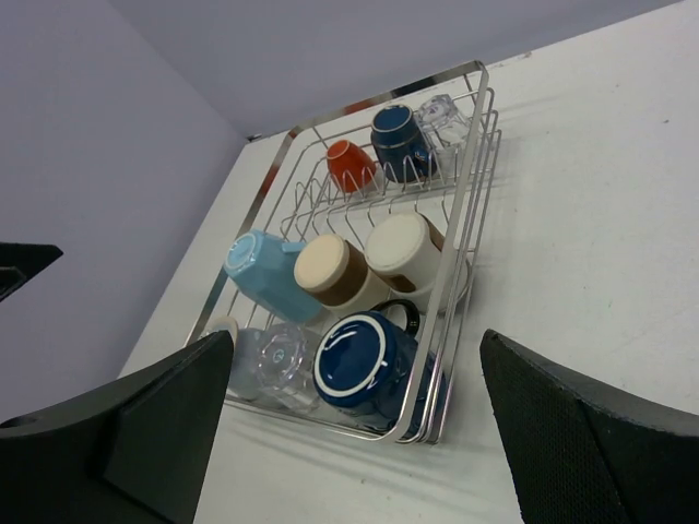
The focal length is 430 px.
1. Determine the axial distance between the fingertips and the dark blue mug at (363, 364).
around 0.073 m
